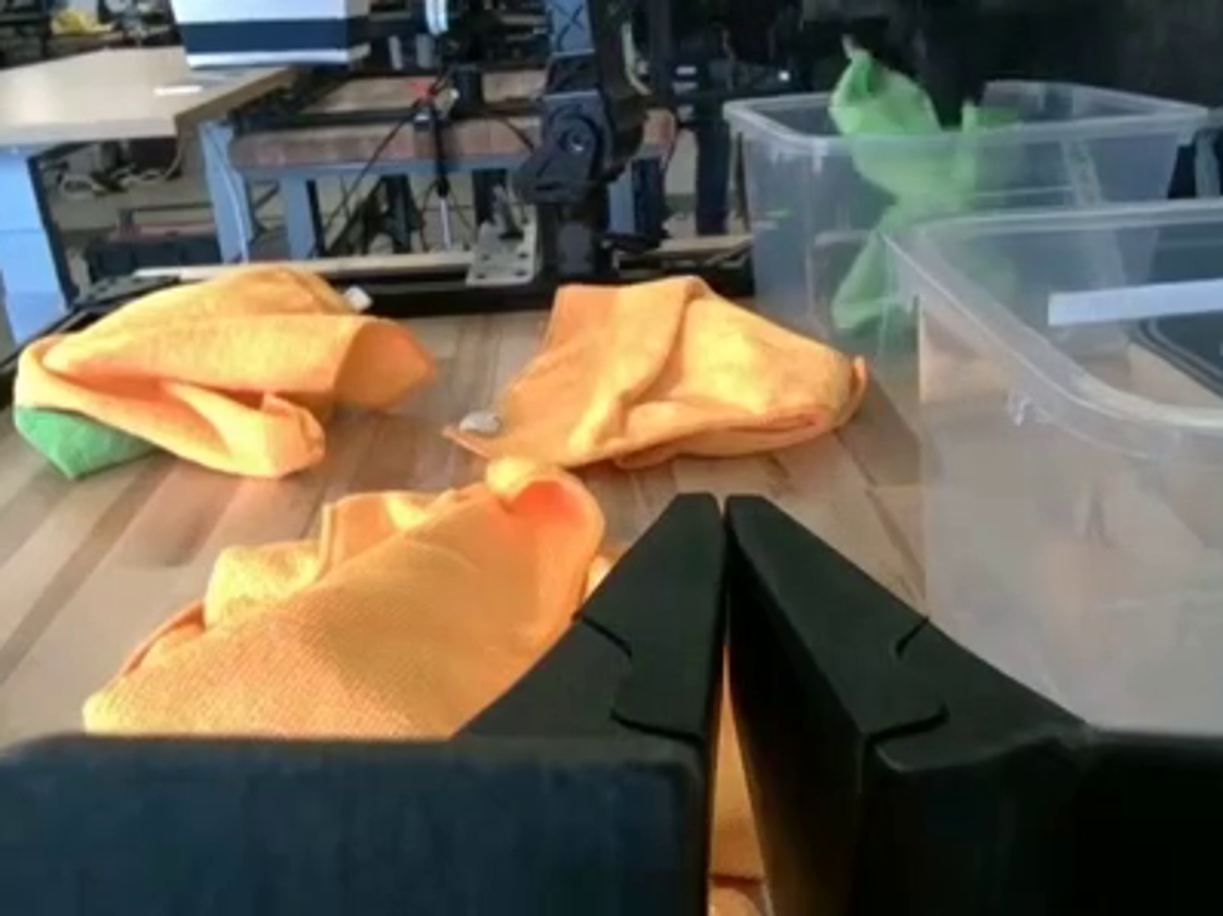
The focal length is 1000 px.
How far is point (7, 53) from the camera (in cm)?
379.4
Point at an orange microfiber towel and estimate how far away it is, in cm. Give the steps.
Pixel: (669, 378)
Edge pixels: (516, 381), (858, 358)
Size in pixels = sqrt((858 - 516)^2 + (381 - 358)^2) = 343 px
Physical size: about 20.4 cm
Distance from the camera = focal length * physical size / size in pixels = 1000 * 20.4 / 343 = 59.5 cm
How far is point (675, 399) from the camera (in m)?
0.548
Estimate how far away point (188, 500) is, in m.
0.497
